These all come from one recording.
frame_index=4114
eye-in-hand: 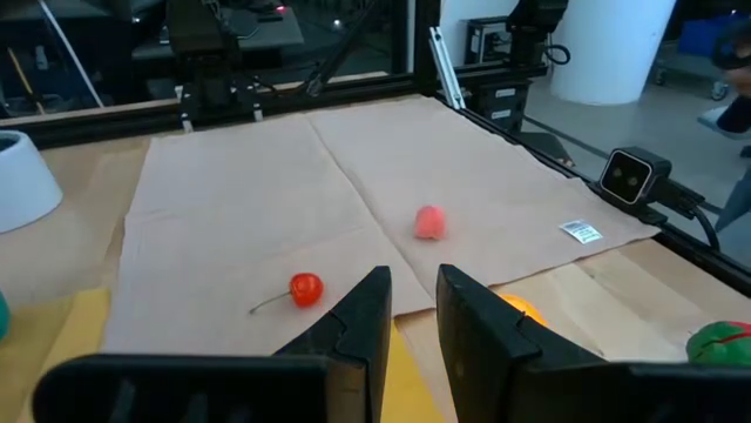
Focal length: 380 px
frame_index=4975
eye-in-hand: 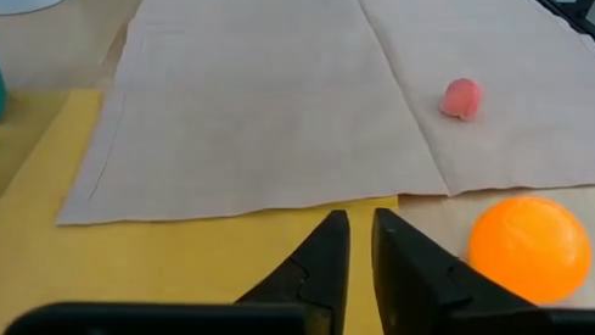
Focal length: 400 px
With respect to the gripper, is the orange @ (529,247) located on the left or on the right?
Right, judging by the image.
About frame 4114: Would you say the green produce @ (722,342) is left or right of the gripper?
Easy: right.
